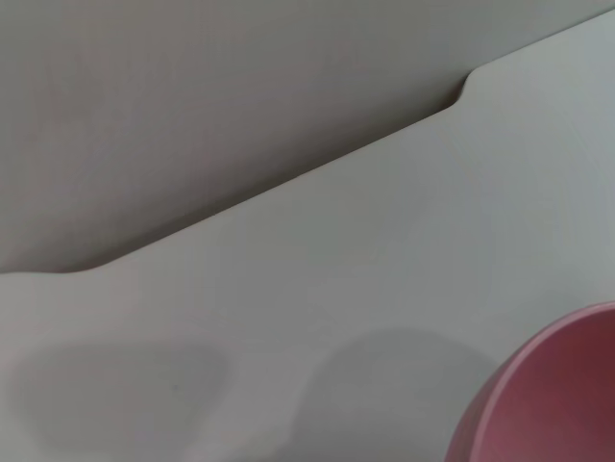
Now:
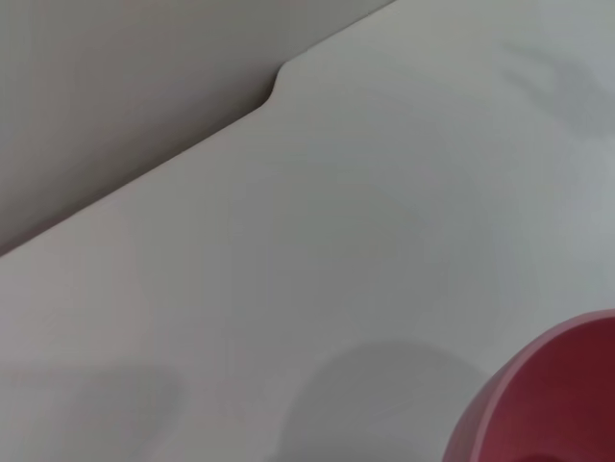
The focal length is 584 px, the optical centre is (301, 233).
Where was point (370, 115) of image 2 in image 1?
[551, 126]
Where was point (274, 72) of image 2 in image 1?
[463, 78]
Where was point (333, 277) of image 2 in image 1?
[512, 263]
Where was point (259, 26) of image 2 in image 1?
[463, 35]
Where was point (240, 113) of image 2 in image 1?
[425, 111]
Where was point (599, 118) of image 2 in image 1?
out of view
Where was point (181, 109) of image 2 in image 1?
[383, 100]
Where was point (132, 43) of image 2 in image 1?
[368, 39]
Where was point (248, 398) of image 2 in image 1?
[435, 349]
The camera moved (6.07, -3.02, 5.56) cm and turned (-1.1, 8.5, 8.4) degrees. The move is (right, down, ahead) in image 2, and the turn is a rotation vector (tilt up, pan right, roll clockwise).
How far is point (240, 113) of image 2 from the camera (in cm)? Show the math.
Same point in image 1: (425, 111)
Lens distortion: small
Without the rotation = (425, 111) rotated by (1.1, -8.5, -8.4) degrees = (318, 91)
Disparity in x = 318 - 240 = 78 px
Pixels from centre = 318 - 301 = 17 px
Depth = (focal length · move right - pixels from centre · move ahead) / disparity = (584 · 6.07 - 17 · 5.56) / 78 = (3544.88 - 94.52) / 78 = 3450.36 / 78 = 44.2 cm
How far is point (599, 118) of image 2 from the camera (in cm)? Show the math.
Same point in image 1: out of view, so can't triangulate
Depth ≈ 47.6 cm
